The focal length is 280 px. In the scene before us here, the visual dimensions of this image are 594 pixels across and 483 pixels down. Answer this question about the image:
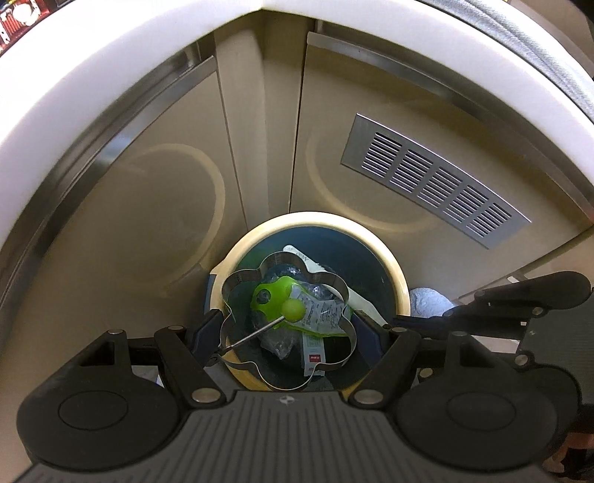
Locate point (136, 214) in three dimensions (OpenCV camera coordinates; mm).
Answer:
(-124, -29, 195)

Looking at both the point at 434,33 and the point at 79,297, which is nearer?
the point at 434,33

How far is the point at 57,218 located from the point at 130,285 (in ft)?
0.394

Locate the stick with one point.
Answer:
(356, 295)

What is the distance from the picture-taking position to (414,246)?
0.401 meters

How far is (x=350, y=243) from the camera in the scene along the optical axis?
0.450 meters

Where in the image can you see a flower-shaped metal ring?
(285, 324)

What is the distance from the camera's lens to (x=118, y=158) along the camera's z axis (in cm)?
14.9

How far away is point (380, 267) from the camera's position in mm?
430

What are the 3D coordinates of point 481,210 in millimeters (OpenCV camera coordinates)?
(220, -47, 262)

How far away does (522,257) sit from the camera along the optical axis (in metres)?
0.268

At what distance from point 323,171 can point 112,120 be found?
287mm

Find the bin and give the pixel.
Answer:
[401, 289]

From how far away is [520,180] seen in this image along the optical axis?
0.197 meters

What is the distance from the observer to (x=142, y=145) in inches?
6.47

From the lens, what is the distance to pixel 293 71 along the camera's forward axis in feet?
0.786

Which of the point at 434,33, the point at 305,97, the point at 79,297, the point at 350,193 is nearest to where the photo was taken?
the point at 434,33

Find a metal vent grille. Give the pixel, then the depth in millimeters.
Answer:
(427, 178), 276 millimeters

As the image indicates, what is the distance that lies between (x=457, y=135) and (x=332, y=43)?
0.466 feet

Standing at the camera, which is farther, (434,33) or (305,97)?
(305,97)

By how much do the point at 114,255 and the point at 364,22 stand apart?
0.263 m
